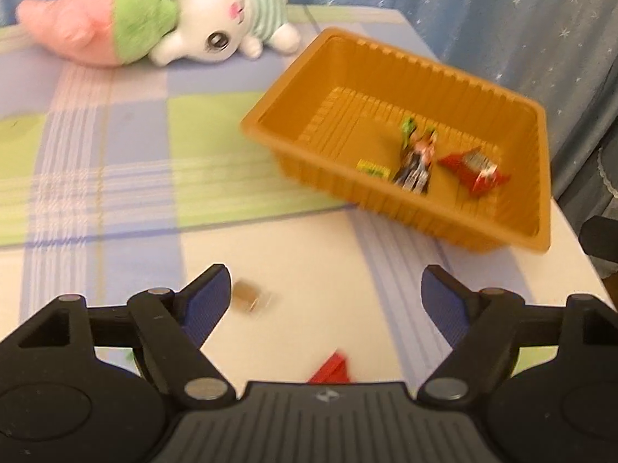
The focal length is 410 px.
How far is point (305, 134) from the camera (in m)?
0.426
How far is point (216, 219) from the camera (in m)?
0.344
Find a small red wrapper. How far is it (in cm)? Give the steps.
Pixel: (473, 167)
Opposite edges: (460, 183), (487, 156)
Span in the image = √((487 - 460)² + (183 - 156)²) = 38 px
Actual span ≈ 3.9 cm
Depth = focal length × actual span / span in the image = 410 × 3.9 / 38 = 42.1 cm
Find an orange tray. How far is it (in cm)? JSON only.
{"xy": [335, 110], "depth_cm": 46.1}
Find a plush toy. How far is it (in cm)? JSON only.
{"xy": [124, 11], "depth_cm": 39.0}
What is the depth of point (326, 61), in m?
0.455
